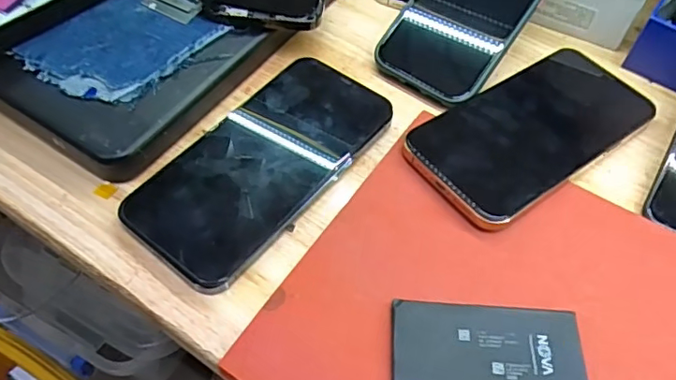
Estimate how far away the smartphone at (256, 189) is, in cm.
31.4
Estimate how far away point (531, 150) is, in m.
0.327
